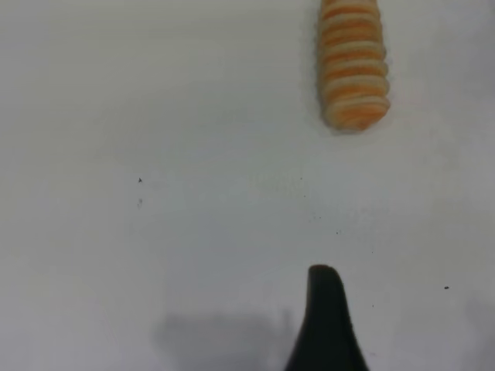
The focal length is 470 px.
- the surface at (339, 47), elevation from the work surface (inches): 1.5
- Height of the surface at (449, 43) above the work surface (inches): 0.0
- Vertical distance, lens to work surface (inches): 17.1
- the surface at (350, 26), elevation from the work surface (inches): 1.6
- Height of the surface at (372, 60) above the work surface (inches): 1.6
